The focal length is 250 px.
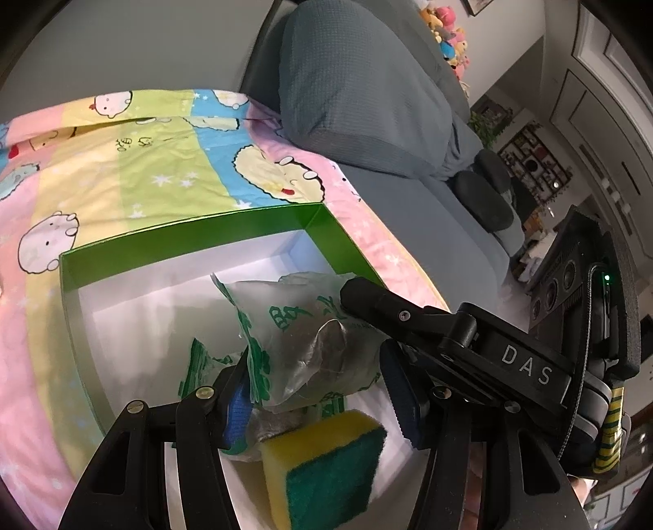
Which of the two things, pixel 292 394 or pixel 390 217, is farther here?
pixel 390 217

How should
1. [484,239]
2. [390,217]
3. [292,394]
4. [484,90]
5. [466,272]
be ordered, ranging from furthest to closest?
[484,90], [484,239], [466,272], [390,217], [292,394]

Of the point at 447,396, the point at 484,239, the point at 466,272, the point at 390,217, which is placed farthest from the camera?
the point at 484,239

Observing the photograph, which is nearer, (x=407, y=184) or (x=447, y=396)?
(x=447, y=396)

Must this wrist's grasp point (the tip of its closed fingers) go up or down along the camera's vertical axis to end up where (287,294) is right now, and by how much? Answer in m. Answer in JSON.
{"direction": "up", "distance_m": 0.027}

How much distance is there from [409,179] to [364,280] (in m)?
0.728

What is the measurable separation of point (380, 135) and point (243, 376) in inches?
20.61

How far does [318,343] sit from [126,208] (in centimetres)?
22.6

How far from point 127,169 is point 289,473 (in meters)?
0.327

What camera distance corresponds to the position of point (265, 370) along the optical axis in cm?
10.8

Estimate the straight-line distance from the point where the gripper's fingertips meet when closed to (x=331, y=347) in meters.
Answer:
0.009

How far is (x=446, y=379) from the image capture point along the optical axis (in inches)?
3.52

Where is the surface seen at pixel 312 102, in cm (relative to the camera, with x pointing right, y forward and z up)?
(-2.0, 33.6, 28.8)

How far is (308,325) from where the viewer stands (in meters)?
0.119

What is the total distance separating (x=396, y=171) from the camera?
0.627 metres

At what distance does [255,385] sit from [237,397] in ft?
0.062

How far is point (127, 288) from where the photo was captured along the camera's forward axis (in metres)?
0.134

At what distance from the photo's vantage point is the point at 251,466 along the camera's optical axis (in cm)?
13.1

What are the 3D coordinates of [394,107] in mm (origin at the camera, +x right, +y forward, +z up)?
(152, 437, 370)

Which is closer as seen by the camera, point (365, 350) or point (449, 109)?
point (365, 350)

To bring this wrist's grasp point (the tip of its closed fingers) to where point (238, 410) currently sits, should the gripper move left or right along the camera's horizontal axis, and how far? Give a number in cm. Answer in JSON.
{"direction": "left", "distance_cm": 3.1}

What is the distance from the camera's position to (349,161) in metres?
0.483

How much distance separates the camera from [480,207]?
1060mm

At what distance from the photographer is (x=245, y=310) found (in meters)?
0.114

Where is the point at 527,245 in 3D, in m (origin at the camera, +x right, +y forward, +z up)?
(2.752, 2.569, 0.465)

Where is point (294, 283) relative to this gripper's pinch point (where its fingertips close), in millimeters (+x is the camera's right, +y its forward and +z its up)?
(-15, 1, 32)

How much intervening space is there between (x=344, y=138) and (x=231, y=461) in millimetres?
475
